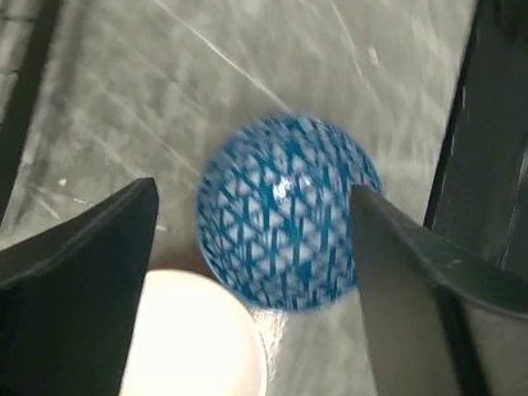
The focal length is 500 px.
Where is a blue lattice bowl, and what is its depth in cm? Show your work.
Position in the image: (276, 187)
Endpoints: (257, 305), (310, 118)
Span in the image = sqrt((310 - 257)^2 + (305 - 118)^2) = 194 px
True span: about 11.0 cm
Depth = focal length * true span / span in the image = 500 * 11.0 / 194 = 28.4 cm
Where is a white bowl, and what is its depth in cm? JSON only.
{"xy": [195, 379], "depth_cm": 31.1}
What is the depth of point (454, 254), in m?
0.092
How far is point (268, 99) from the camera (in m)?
0.370
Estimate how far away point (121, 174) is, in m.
0.340
